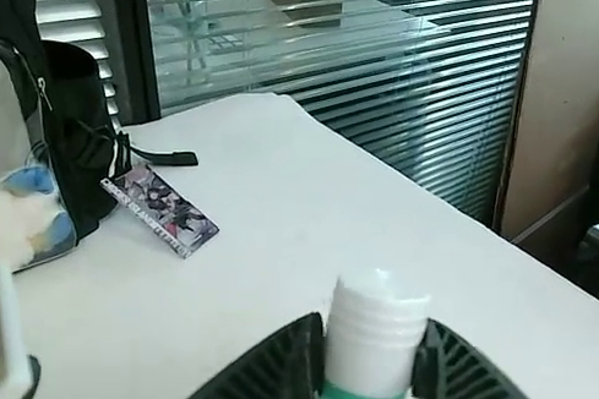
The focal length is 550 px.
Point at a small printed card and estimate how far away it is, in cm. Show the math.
Pixel: (161, 209)
Edge pixels: (125, 174), (202, 244)
Size in pixels = sqrt((202 - 125)^2 + (244 - 174)^2) = 104 px
Physical size: about 8.7 cm
Distance = focal length * physical size / size in pixels = 550 * 8.7 / 104 = 46.0 cm
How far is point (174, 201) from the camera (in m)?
0.448
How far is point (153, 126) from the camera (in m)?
0.553
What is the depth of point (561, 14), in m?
1.057
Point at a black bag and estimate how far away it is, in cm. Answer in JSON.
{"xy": [67, 114], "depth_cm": 42.8}
